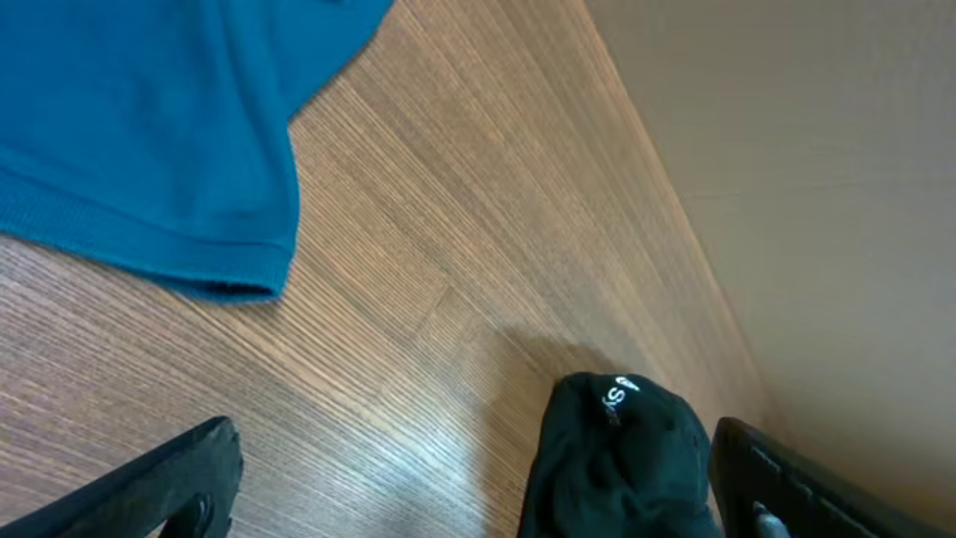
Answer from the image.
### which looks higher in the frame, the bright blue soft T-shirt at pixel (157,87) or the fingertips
the bright blue soft T-shirt at pixel (157,87)

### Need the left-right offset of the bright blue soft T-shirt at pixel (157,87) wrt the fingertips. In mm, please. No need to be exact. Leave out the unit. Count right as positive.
-121

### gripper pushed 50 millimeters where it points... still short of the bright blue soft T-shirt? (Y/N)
Y

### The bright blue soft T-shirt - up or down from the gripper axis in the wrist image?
up

